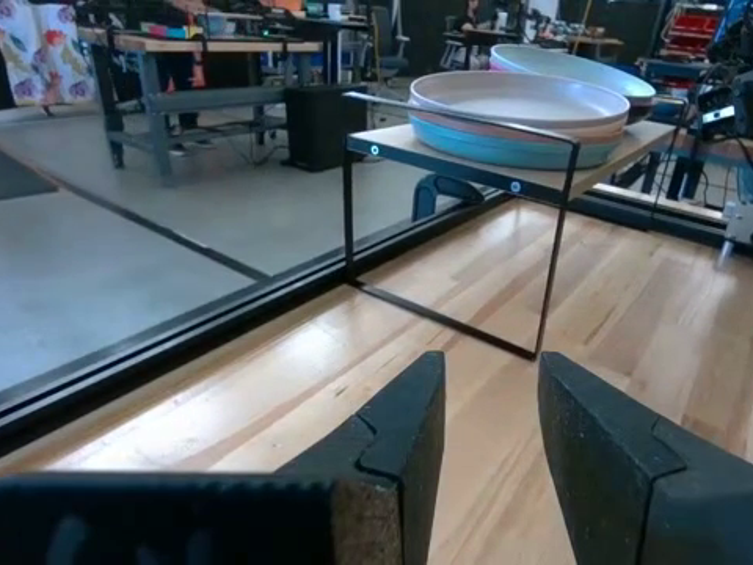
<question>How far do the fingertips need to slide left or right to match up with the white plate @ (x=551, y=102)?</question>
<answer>right: 8.3 cm</answer>
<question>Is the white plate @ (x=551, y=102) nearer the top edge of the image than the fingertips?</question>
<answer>yes</answer>
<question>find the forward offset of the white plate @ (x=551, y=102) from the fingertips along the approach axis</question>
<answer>41.9 cm</answer>
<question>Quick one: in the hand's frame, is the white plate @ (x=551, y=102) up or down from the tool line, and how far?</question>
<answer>up: 5.5 cm</answer>
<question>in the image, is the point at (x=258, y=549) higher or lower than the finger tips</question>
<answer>lower</answer>
